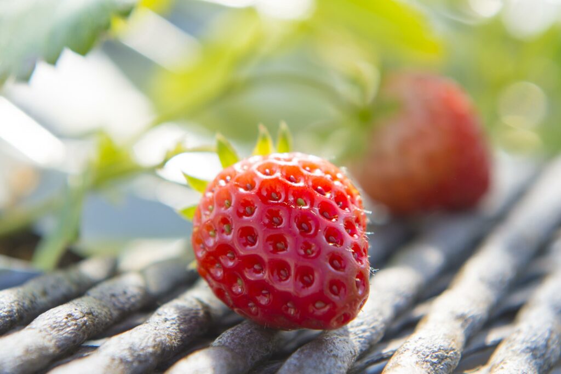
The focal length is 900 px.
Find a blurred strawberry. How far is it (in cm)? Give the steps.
Location: (425, 147)
Opposite edges: (423, 210), (427, 74)
Apparent size = √((427 − 423)² + (210 − 74)²) = 136 px
Actual size ≈ 2.9 cm
Distance = focal length × actual size / apparent size = 900 × 2.9 / 136 = 19.2 cm
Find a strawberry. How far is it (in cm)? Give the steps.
Location: (284, 242)
Opposite edges: (218, 174), (355, 316)
Apparent size = √((355 − 218)² + (316 − 174)²) = 197 px
Actual size ≈ 2.9 cm
Distance = focal length × actual size / apparent size = 900 × 2.9 / 197 = 13.2 cm
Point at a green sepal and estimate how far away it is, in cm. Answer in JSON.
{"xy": [225, 151], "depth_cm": 14.8}
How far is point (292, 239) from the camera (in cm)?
13.3
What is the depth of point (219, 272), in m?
0.14
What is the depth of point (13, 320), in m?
0.13
